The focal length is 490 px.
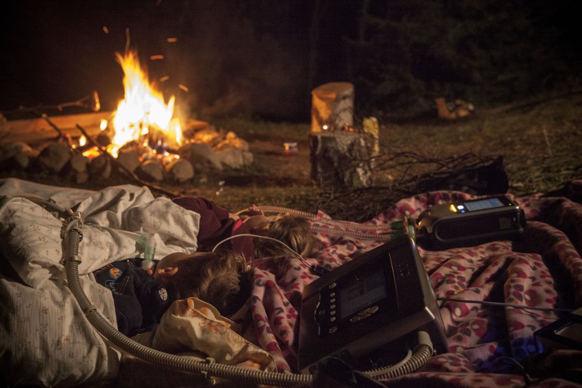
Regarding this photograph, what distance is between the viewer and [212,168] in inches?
192

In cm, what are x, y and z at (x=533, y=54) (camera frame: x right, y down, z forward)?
(398, -229, 801)

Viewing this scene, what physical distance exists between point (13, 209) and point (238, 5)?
6086 millimetres

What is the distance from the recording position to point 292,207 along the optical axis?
3.83m

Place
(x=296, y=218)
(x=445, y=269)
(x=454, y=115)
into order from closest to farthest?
(x=445, y=269) < (x=296, y=218) < (x=454, y=115)

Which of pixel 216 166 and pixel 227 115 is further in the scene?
pixel 227 115

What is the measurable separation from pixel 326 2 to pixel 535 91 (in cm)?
357

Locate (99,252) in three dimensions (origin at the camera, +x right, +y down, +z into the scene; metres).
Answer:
(-0.81, 0.25, 2.06)

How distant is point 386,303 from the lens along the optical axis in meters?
1.53

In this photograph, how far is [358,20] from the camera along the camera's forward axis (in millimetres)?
7570

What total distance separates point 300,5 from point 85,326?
22.1ft

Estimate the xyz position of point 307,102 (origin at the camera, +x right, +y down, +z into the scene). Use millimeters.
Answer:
(257, -1460, 7816)

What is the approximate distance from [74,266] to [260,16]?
6.39 m

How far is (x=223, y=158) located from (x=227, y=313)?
3154 mm

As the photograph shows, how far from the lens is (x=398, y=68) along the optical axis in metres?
7.77

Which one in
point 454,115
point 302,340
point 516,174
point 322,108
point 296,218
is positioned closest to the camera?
point 302,340

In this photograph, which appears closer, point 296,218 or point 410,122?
point 296,218

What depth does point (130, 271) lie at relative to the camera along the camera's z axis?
207cm

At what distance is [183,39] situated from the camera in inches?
291

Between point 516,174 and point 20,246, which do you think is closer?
point 20,246

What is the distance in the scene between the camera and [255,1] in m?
7.32

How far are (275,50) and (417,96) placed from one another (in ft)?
7.73

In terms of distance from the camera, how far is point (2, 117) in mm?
4969
